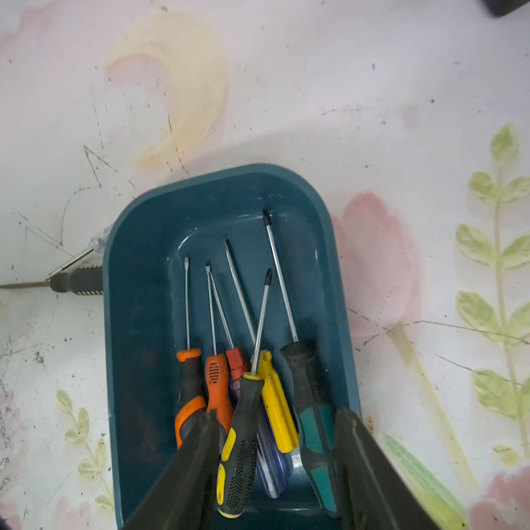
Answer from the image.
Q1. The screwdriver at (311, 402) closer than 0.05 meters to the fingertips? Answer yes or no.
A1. No

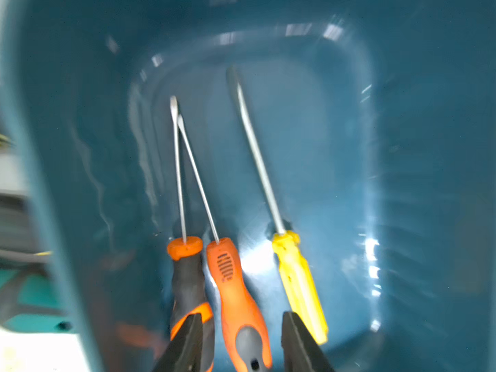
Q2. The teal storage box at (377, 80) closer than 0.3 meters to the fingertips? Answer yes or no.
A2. Yes

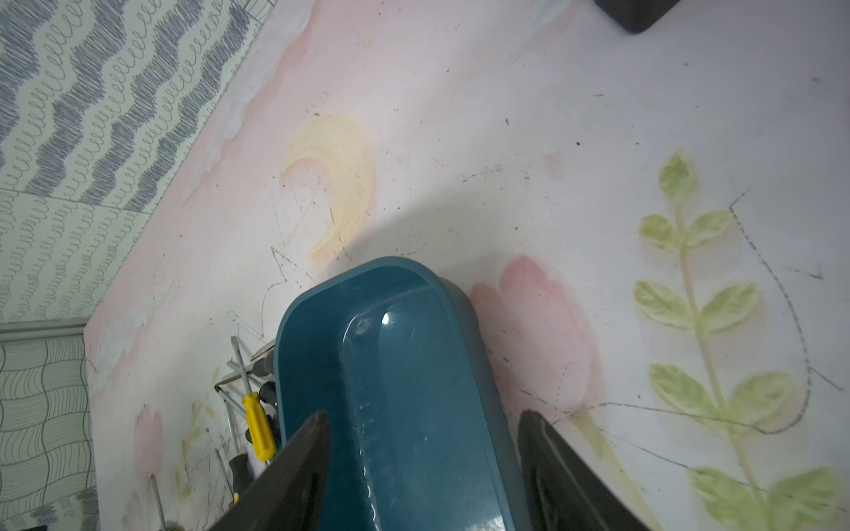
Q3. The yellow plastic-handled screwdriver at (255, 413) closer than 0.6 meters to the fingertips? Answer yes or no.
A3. Yes

